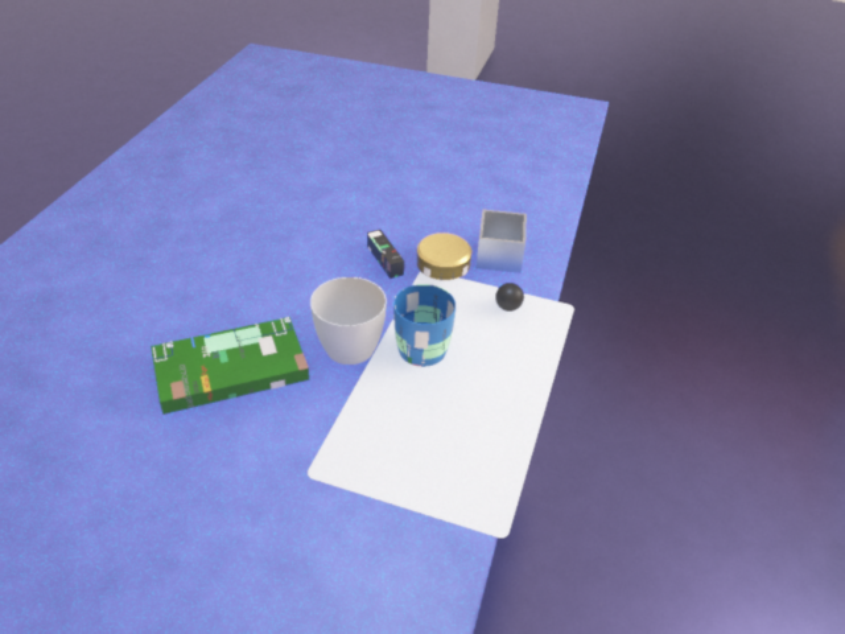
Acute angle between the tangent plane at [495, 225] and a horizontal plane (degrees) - 90°
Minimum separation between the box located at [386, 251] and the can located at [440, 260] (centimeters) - 2.5 centimetres
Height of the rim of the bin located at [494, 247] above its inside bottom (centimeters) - 5.3 centimetres
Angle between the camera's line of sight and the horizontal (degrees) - 42°
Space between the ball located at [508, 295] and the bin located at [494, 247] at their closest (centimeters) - 6.7 centimetres
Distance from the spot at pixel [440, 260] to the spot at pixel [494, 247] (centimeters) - 8.8 centimetres
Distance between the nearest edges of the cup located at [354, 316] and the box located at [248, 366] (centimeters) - 2.6 centimetres
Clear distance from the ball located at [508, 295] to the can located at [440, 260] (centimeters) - 7.2 centimetres
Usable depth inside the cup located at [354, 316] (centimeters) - 8.3 centimetres
